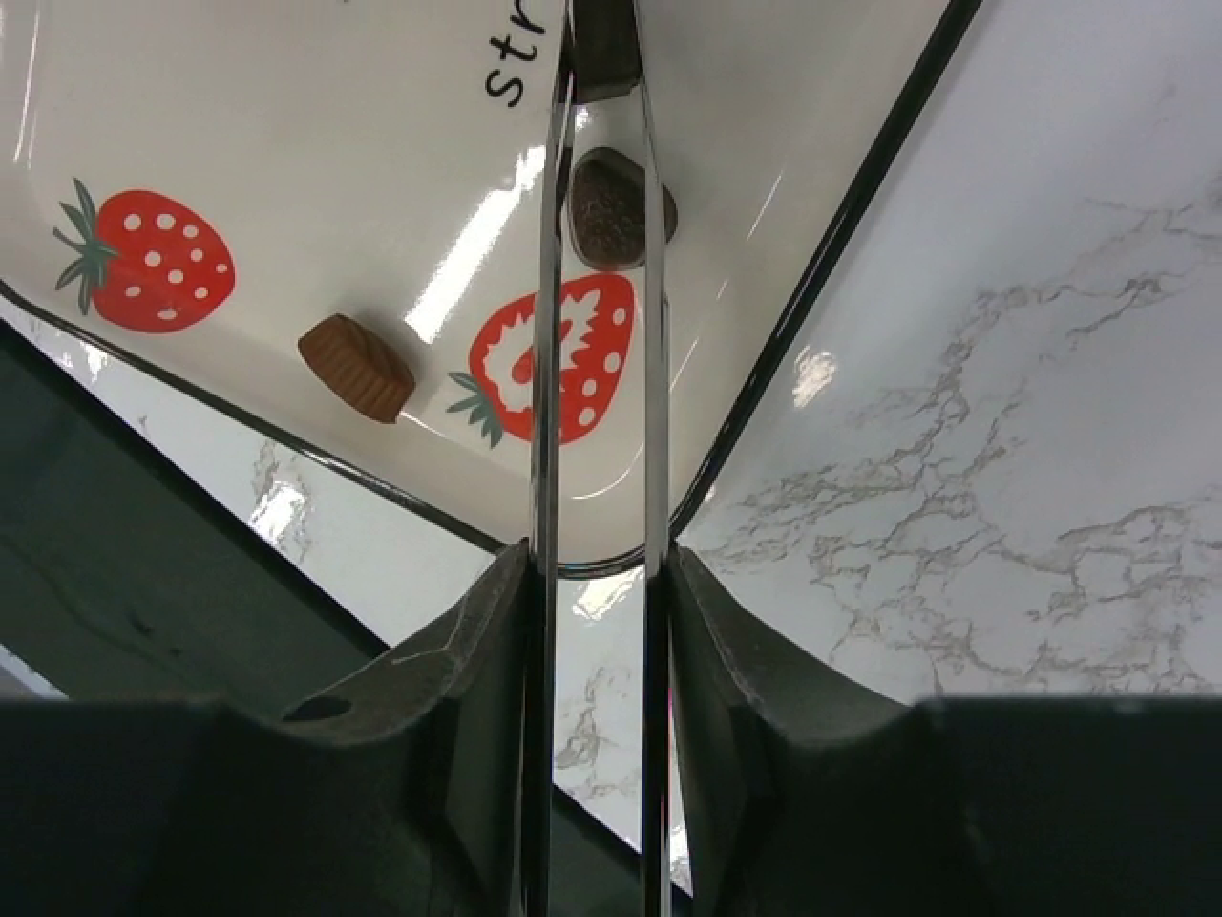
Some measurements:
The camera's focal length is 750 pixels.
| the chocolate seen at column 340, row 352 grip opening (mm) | 21 |
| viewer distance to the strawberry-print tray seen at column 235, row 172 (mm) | 231 |
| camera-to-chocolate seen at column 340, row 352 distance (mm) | 221 |
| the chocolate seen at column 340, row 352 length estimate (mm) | 35 |
